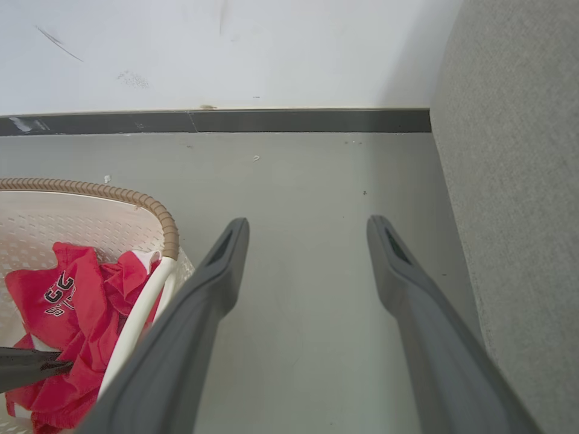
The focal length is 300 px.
[request] What's the camera's distance to the dark baseboard at 268,120? Answer in mm. Not visible? Then just say unknown.
[reply] 463
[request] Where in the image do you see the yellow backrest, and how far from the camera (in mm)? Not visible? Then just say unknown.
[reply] unknown
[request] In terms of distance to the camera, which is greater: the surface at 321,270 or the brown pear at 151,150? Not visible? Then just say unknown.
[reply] unknown
